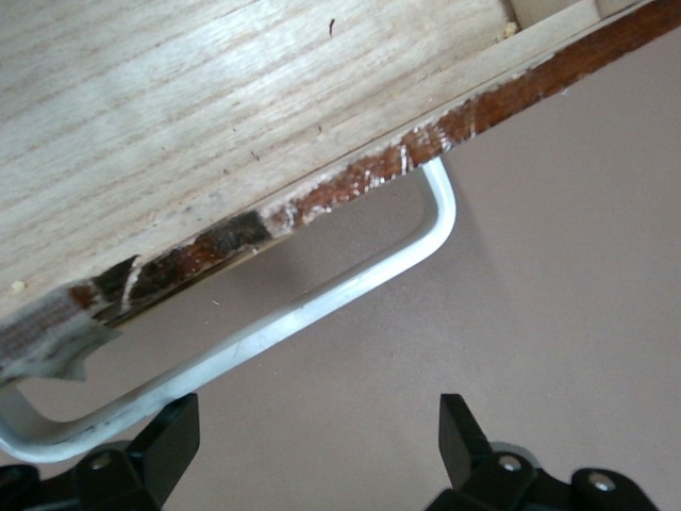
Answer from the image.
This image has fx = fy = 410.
Q: Which direction and how far sideways to align the fingertips with the white handle?
A: left 9.0 cm
Q: In this picture, how far from the camera is the white handle?
A: around 13.3 cm
